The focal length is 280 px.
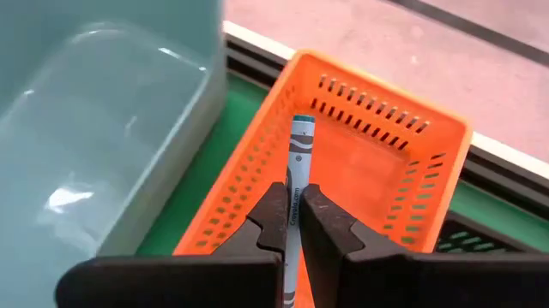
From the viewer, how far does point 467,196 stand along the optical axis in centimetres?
19.5

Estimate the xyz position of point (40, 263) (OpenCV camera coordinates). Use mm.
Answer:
(-159, 78, 190)

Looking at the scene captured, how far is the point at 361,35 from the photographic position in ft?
3.290

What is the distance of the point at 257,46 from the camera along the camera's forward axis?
22.1cm

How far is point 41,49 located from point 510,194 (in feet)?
1.210

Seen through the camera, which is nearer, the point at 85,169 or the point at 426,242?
the point at 426,242

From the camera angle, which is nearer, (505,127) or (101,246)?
(101,246)

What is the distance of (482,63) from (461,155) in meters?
1.074

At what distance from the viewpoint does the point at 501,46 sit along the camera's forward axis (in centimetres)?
99.0

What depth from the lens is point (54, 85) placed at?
229 mm

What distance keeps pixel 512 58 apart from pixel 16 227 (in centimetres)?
134.1

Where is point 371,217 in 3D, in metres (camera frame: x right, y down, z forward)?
(0.069, 0.046, 0.195)

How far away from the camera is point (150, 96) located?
0.225 m

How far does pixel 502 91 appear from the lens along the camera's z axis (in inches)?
36.62

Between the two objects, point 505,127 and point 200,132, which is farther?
point 505,127

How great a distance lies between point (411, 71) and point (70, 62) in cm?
98.5

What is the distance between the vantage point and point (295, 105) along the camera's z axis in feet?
0.662

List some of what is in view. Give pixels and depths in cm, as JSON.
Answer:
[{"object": "light teal bin", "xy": [104, 112], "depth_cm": 22.2}, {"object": "orange bin", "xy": [386, 172], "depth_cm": 20.3}, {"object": "crayon", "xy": [299, 162], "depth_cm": 10.0}]
